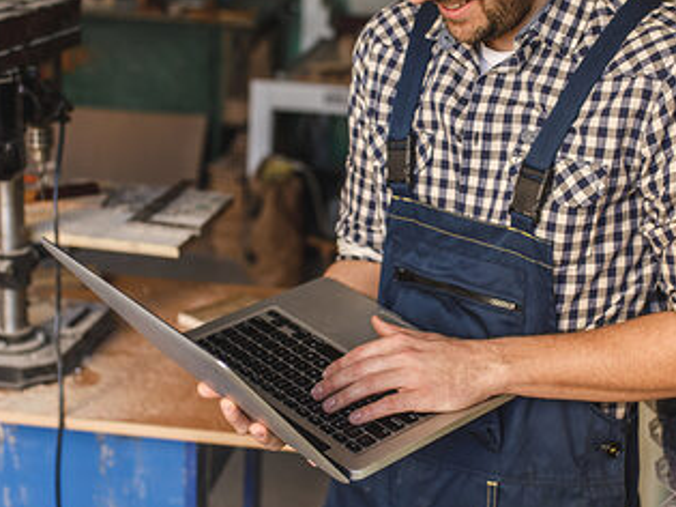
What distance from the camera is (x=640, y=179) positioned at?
1.28 meters

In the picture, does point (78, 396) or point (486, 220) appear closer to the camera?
point (486, 220)

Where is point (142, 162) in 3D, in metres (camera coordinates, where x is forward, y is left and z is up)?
(3.63, 0.63, 0.30)

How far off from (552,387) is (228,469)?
2.24 m

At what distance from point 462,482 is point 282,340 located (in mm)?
305

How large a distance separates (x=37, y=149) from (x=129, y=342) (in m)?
0.42

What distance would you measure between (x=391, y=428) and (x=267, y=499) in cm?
198

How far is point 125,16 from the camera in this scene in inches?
216

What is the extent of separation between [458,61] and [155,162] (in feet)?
7.66

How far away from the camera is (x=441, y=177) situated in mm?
1426

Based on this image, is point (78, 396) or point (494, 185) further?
point (78, 396)

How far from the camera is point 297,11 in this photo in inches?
239

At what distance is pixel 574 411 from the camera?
54.0 inches

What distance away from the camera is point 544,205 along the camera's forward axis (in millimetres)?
1312

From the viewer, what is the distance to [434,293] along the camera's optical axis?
1.43 meters

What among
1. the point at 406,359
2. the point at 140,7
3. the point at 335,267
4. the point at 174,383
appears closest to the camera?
the point at 406,359

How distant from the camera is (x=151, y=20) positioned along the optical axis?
18.9 feet

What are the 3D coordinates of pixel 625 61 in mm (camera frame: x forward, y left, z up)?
(1256, -335, 223)

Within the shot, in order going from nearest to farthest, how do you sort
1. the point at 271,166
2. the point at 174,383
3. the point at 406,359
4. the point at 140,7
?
the point at 406,359 < the point at 174,383 < the point at 271,166 < the point at 140,7

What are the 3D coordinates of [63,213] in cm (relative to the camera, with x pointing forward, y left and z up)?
(235, 57, 8)

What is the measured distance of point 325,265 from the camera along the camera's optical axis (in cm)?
448

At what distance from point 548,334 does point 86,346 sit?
102 centimetres

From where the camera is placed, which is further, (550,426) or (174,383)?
(174,383)
